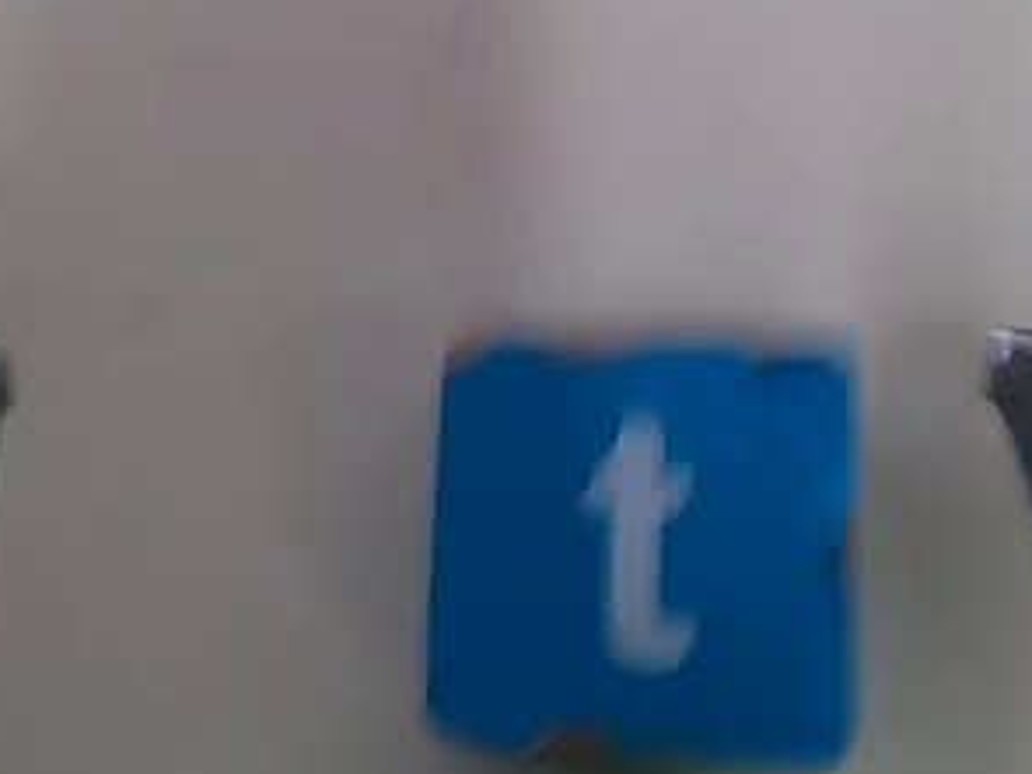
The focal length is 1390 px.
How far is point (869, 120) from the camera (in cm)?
11.3
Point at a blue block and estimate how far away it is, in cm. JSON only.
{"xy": [638, 548], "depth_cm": 9.8}
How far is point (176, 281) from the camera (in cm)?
11.8
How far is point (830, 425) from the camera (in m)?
0.099
